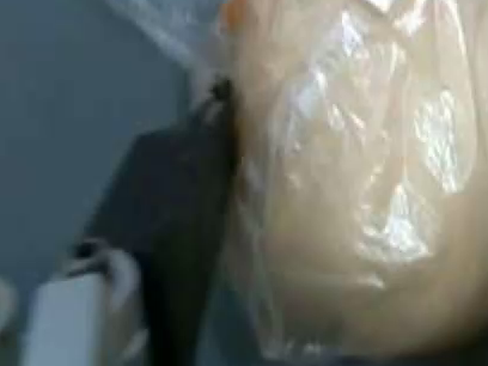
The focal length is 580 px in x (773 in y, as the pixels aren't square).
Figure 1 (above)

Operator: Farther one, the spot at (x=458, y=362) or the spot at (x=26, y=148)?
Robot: spot at (x=26, y=148)
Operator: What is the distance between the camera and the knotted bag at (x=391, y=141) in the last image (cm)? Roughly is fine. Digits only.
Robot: 10
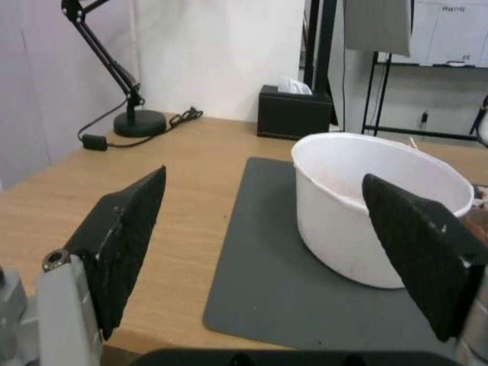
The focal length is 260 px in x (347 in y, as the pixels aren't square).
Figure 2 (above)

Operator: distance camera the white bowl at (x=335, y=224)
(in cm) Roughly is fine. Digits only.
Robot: 29
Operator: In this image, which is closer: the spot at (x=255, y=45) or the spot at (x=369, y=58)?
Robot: spot at (x=255, y=45)
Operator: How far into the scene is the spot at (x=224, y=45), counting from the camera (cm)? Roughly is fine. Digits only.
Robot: 80
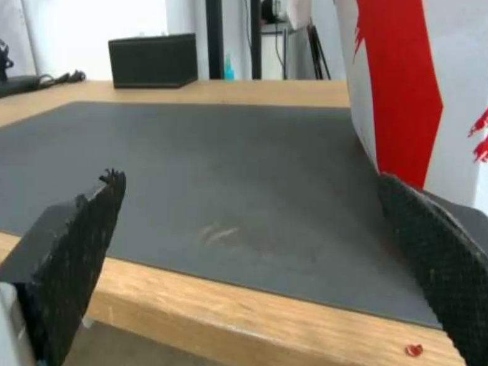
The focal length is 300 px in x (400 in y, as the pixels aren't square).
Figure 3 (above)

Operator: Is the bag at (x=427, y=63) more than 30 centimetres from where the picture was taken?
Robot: no
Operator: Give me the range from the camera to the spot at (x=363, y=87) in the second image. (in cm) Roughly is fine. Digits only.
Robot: 285
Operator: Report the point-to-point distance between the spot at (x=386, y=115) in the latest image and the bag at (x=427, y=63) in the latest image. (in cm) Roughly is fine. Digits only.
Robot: 4
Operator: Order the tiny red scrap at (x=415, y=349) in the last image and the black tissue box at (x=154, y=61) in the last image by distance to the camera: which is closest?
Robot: tiny red scrap
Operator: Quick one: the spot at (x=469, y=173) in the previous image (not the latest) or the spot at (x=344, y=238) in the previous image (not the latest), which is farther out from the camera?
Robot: spot at (x=469, y=173) in the previous image (not the latest)
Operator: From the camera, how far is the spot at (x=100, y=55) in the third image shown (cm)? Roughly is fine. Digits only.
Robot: 94
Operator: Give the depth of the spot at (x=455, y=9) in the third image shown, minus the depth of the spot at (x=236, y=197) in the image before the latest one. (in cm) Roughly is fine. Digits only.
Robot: -32
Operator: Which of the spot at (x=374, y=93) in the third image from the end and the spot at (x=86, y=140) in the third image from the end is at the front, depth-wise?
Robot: spot at (x=374, y=93) in the third image from the end
